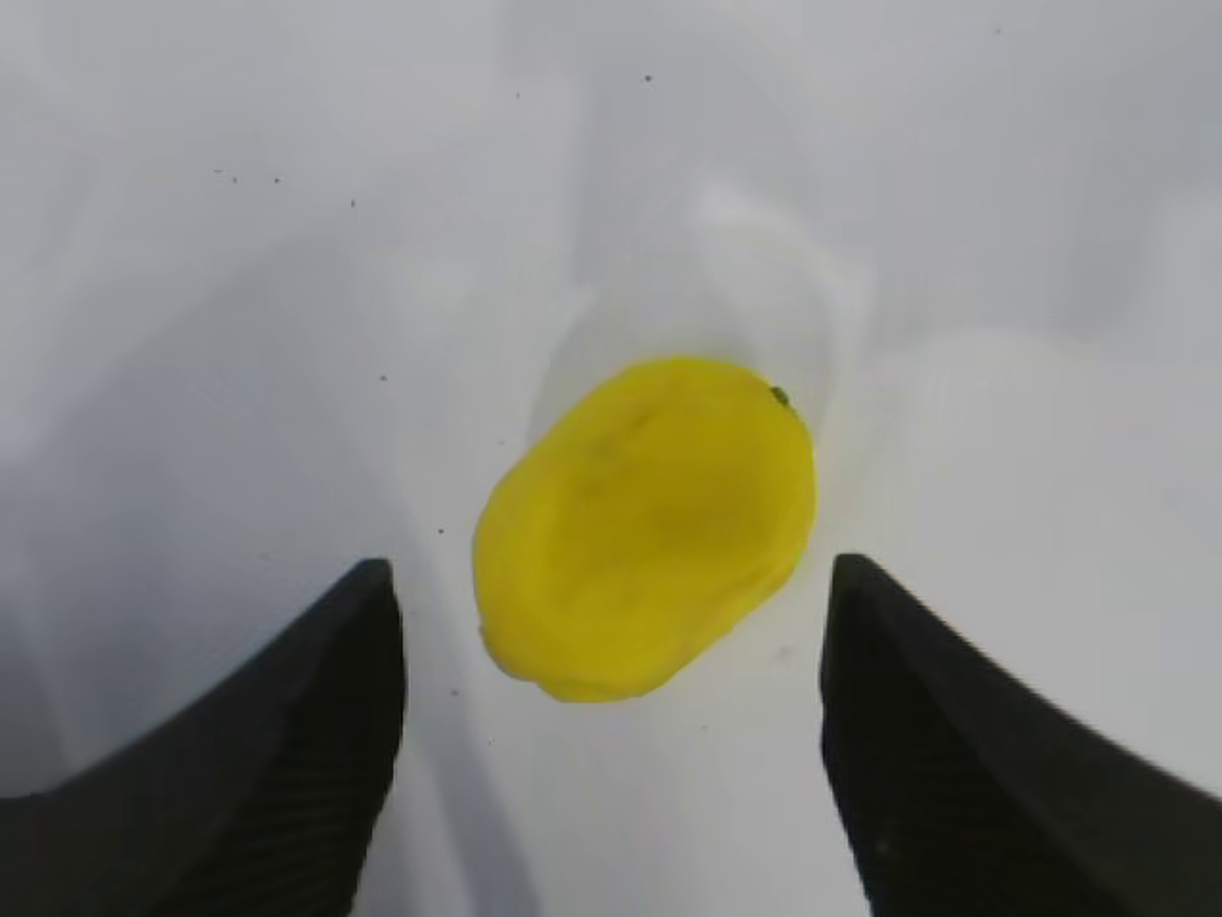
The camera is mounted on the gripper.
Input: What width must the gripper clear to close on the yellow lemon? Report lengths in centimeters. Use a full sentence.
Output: In reality, the yellow lemon is 4.8 centimetres wide.
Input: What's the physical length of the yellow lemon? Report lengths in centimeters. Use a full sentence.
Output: The object referred to as the yellow lemon is roughly 6.8 centimetres long.
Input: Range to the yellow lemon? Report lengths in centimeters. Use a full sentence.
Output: The yellow lemon is at a depth of 15.0 centimetres.
